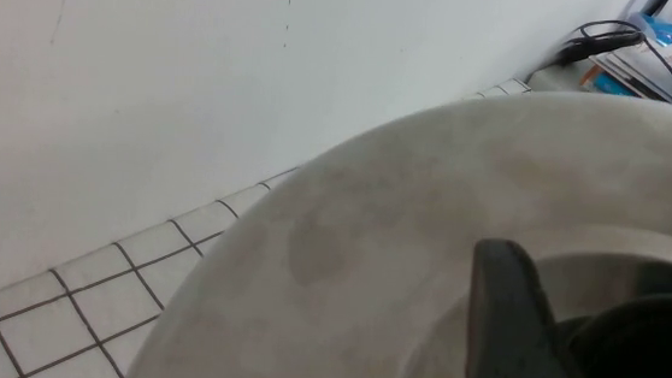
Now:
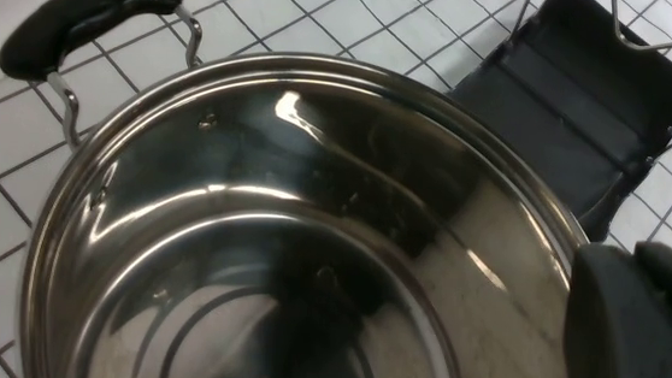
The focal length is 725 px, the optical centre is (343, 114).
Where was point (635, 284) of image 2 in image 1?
on the gripper
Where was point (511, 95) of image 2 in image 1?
out of view
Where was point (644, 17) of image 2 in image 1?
hidden
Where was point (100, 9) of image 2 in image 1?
out of view
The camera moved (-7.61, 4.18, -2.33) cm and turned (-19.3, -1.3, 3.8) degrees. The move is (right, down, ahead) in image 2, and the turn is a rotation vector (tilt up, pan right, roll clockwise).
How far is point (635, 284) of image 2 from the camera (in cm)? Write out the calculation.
Match in image 1: it moves with the camera, so can't triangulate
Estimated depth ≈ 9.4 cm
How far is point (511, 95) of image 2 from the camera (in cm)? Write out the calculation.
Match in image 1: out of view, so can't triangulate
Estimated depth ≈ 52.7 cm
